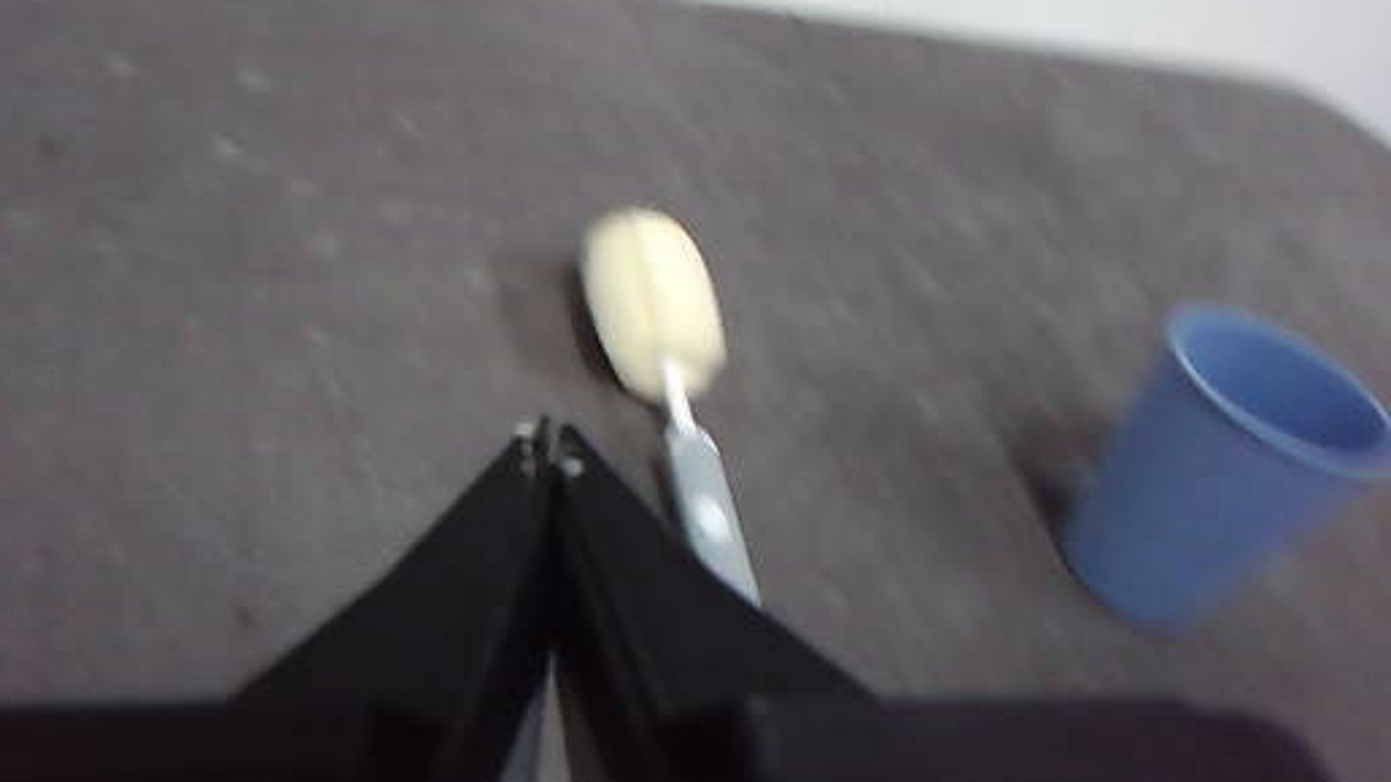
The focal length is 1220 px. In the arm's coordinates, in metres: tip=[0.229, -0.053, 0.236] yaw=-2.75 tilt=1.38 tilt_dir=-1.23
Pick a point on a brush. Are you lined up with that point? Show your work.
Brush: at (656, 341)
Where the gripper would land if lowered vertically: below the picture
Offset right in the picture ≈ 0.092 m
Offset up in the picture ≈ 0.288 m
Picture right, in the arm's axes = (cos(yaw), sin(yaw)) = (cos(-2.75), sin(-2.75)) = (-0.924, -0.382)
Picture up, in the arm's axes = (-sin(yaw), cos(yaw)) = (0.382, -0.924)
Move = offset right × picture right + offset up × picture up = 0.092 × (-0.924, -0.382) + 0.288 × (0.382, -0.924) = (0.025, -0.301) m
New position = tip + move = (0.229, -0.053) + (0.025, -0.301) = (0.254, -0.354) m
Length of the move = √(0.025² + (-0.301)²) = 0.302 m
Lined up (within 0.02 m)? 0.302 ≥ 0.02, so no
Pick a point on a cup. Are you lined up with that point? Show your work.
Cup: at (1230, 470)
Where the gripper would land if lowered vertically: below the picture
Offset right in the picture ≈ 0.278 m
Offset up in the picture ≈ 0.216 m
Picture right, in the arm's axes = (cos(yaw), sin(yaw)) = (cos(-2.75), sin(-2.75)) = (-0.924, -0.382)
Picture up, in the arm's axes = (-sin(yaw), cos(yaw)) = (0.382, -0.924)
Move = offset right × picture right + offset up × picture up = 0.278 × (-0.924, -0.382) + 0.216 × (0.382, -0.924) = (-0.174, -0.306) m
New position = tip + move = (0.229, -0.053) + (-0.174, -0.306) = (0.055, -0.359) m
Length of the move = √((-0.174)² + (-0.306)²) = 0.352 m
Lined up (within 0.02 m)? 0.352 ≥ 0.02, so no
